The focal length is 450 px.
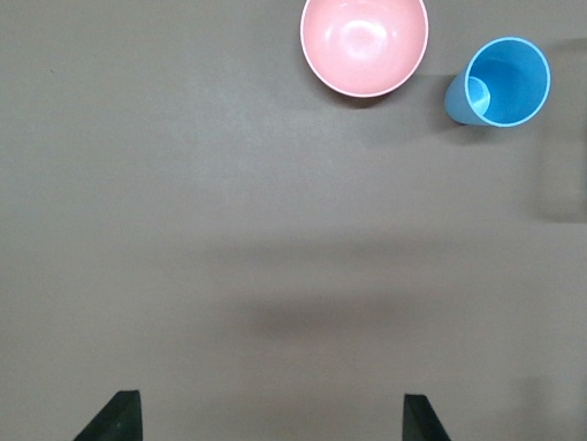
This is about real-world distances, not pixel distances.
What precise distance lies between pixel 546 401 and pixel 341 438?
0.911 feet

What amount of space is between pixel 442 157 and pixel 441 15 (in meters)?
0.163

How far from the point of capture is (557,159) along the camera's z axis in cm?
53.7

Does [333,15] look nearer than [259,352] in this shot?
Yes

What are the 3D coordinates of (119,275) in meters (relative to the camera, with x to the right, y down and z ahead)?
(-0.218, 0.070, 0.560)

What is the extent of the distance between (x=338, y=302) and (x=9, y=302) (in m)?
0.418

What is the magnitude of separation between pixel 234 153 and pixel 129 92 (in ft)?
0.466

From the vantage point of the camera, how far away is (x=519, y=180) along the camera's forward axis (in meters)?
0.541

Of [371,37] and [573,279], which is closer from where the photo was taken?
[371,37]

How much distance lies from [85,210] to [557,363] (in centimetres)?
63.5

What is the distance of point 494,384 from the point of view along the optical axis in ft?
1.862

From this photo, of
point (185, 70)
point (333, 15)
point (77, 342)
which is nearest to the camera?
point (333, 15)

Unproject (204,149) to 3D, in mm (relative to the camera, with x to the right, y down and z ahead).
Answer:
(-107, -85, 543)

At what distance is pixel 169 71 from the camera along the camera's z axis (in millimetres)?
534

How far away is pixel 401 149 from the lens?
1.769 ft

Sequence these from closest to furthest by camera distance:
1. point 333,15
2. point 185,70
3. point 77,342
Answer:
point 333,15 < point 185,70 < point 77,342

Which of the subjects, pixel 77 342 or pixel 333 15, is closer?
pixel 333 15

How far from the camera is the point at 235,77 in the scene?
1.751ft

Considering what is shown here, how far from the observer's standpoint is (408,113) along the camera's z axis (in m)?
0.535

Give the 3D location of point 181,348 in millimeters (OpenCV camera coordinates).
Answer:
(-144, 165, 568)

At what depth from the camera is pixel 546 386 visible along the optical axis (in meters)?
0.567

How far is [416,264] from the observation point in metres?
0.553

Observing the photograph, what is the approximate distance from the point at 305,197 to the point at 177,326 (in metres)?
0.231
